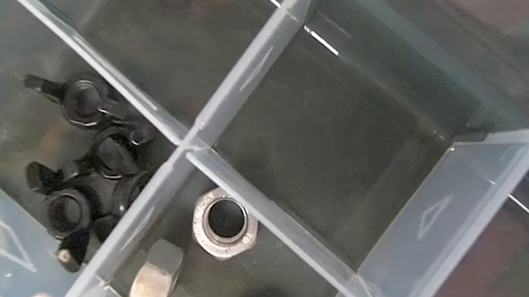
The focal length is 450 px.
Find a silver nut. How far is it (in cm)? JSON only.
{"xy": [223, 224], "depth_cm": 17.9}
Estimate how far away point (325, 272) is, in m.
0.121
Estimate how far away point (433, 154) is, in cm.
17.2
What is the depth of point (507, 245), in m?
0.170
